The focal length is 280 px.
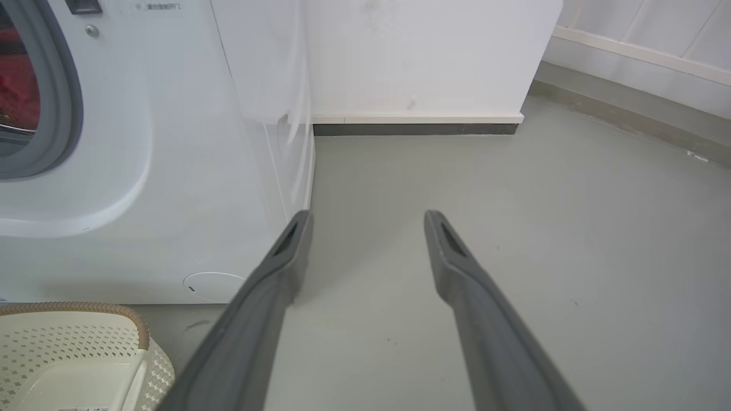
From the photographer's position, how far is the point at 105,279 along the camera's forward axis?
419 millimetres

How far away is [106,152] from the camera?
28.4 centimetres

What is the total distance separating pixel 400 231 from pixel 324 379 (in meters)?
0.34

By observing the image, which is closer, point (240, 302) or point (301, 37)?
point (240, 302)

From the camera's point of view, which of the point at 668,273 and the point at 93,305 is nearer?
the point at 93,305

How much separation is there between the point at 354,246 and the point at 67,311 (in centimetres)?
47.5

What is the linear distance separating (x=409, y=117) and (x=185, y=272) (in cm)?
73.7

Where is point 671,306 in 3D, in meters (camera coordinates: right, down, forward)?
(0.617, 0.210, 0.527)

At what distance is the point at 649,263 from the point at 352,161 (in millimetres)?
766

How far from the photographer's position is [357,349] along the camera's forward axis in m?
0.48

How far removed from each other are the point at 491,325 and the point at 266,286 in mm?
59

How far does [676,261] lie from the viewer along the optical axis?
0.60m

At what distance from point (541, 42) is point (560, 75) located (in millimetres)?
566

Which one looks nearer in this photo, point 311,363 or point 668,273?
point 311,363

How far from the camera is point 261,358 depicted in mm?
66

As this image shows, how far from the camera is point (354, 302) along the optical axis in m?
0.54

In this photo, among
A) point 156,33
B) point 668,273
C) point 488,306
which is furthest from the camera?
point 668,273

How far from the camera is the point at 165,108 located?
23.3 centimetres

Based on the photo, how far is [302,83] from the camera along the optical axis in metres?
0.64

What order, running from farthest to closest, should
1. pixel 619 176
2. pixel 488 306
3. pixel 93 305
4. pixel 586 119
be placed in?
pixel 586 119 > pixel 619 176 > pixel 93 305 > pixel 488 306

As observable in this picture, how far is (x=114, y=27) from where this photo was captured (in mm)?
204

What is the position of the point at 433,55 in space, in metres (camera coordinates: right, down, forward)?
(0.195, -0.413, 0.784)

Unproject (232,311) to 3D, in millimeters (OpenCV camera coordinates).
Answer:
(-33, 28, 70)
